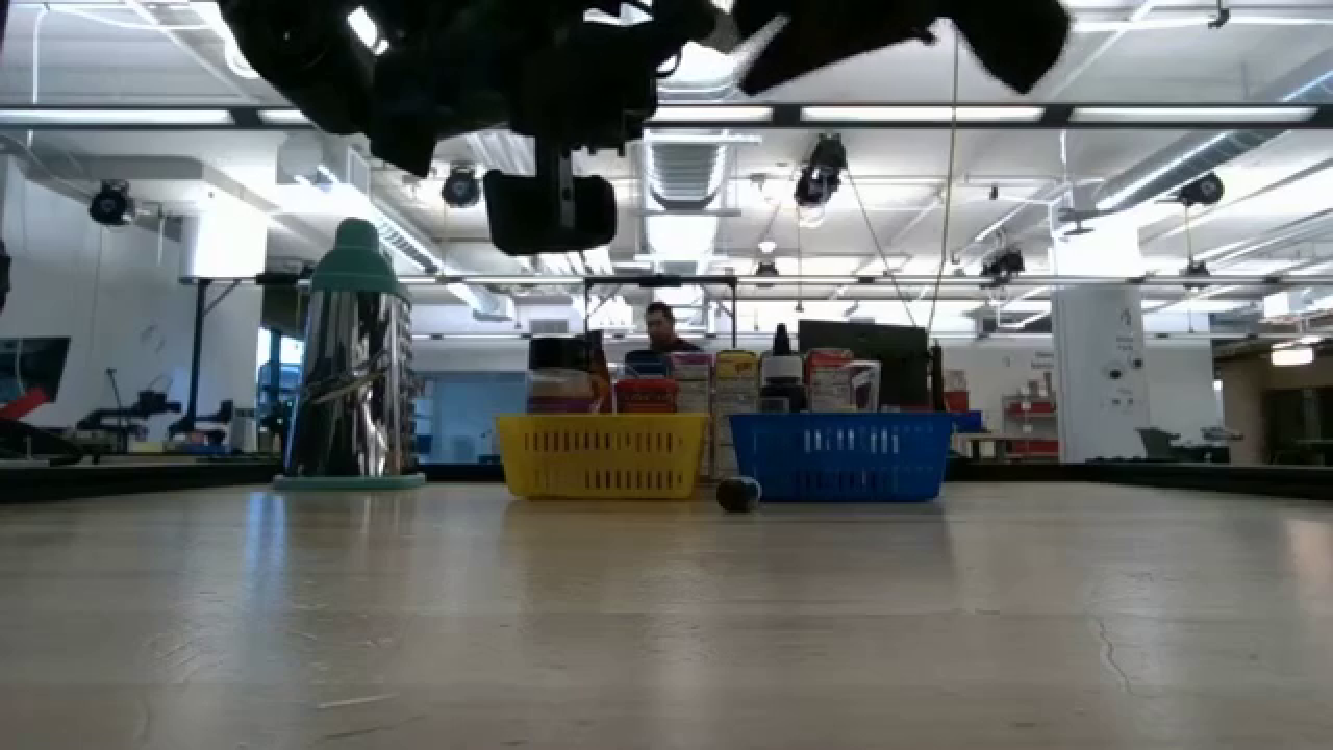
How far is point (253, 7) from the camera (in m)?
0.36
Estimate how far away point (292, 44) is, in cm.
34.9
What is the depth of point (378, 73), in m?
0.37
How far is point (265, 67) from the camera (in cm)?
35.5
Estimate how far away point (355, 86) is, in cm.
38.0
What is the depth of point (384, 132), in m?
0.38
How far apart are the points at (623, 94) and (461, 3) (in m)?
0.14
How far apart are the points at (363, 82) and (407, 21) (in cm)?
4.4
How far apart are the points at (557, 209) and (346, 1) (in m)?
0.16
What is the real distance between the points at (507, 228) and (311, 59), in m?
0.16
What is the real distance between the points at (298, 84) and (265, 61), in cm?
1.9
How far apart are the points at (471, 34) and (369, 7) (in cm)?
9.4
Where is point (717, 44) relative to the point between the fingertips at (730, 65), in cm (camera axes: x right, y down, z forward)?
-0.5, -1.2, 0.5
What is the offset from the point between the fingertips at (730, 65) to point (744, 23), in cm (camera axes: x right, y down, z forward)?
0.7, -1.9, 0.0
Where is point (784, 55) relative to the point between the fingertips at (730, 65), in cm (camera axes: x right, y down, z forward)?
2.0, 0.7, -2.5
